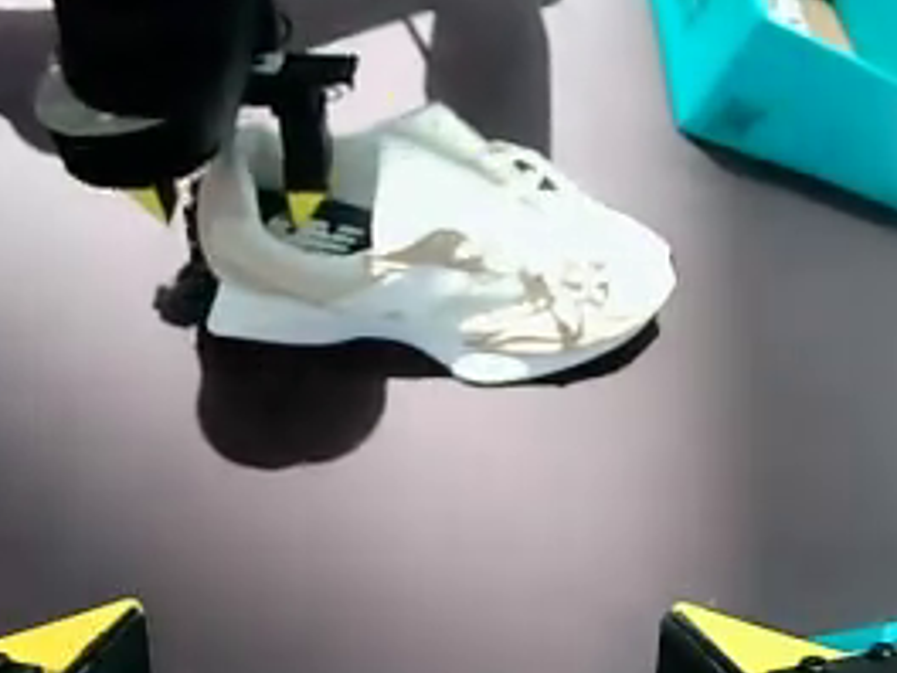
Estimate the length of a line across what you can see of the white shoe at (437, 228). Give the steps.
Actual span ~ 12.7 cm
Edge pixels: (416, 348), (458, 120)
Span in pixels = sqrt((458 - 416)**2 + (348 - 120)**2) = 232 px
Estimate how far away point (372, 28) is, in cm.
53.4
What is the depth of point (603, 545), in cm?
40.0
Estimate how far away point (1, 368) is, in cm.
37.0
